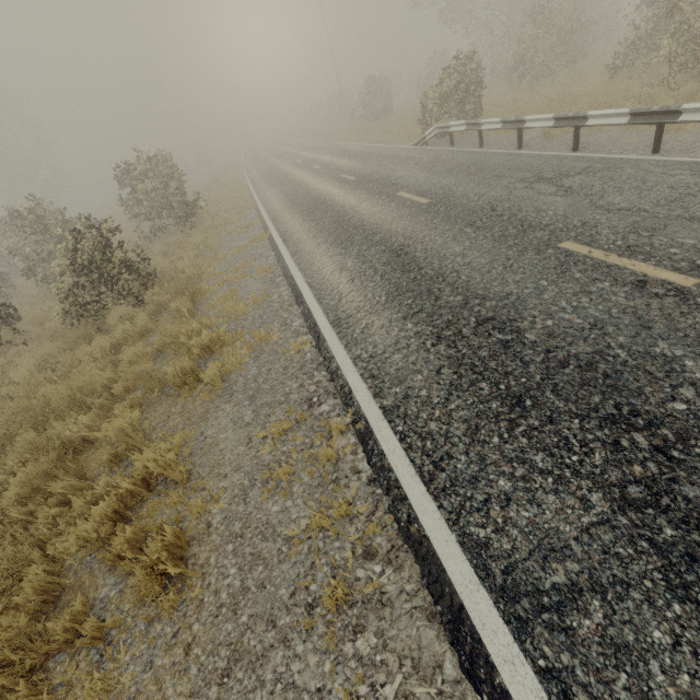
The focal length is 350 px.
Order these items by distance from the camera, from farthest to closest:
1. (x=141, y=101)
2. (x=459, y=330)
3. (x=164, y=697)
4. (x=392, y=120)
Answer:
(x=141, y=101)
(x=392, y=120)
(x=459, y=330)
(x=164, y=697)

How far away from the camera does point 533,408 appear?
316 cm

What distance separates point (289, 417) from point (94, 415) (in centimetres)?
392

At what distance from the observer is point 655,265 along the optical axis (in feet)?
13.5

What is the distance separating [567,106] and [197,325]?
14180 mm

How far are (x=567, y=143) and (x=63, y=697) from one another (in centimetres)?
1373

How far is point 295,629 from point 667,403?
336cm

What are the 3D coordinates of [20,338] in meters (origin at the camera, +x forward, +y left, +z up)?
(10.49, 9.89, 0.34)

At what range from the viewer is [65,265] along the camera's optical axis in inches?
333

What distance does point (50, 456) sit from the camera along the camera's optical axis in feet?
15.1

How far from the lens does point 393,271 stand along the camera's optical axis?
6172 mm

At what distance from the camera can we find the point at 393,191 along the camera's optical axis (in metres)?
10.1

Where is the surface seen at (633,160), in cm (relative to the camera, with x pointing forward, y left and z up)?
(702, -569, 381)

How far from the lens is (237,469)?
397cm

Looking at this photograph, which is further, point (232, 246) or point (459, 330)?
point (232, 246)

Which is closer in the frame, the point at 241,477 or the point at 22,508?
the point at 241,477

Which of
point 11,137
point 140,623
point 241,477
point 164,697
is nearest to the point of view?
point 164,697

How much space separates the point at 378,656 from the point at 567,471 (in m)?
1.86

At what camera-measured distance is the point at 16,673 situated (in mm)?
2932

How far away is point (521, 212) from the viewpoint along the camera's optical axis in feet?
21.0

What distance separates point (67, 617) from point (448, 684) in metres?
3.19

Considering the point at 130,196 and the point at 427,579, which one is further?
the point at 130,196
